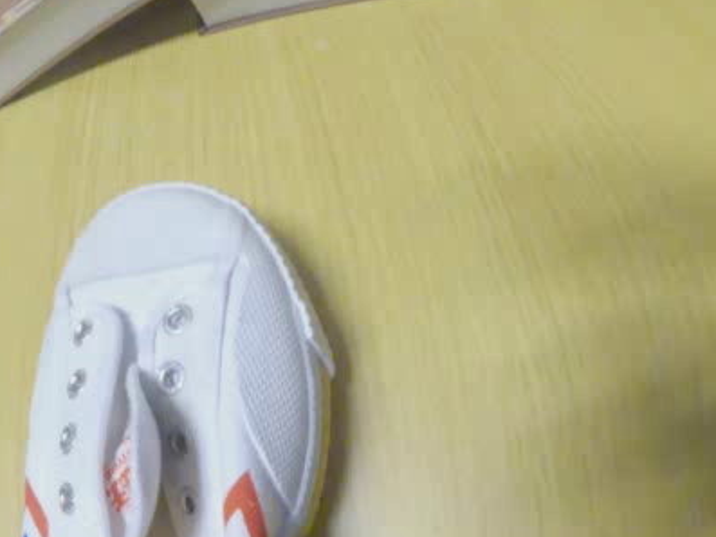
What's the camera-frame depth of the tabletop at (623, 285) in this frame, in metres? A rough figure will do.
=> 0.19 m
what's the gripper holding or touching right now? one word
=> Nothing
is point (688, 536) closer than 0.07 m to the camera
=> no
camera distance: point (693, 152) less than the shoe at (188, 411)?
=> no
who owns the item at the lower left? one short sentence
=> I can't tell who owns it from a photo.
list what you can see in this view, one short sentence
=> A white shoe with orange-red markings, a yellowish wood-grain surface, and part of a grey-beige object at the top left.
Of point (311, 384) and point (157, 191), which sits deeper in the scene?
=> point (157, 191)
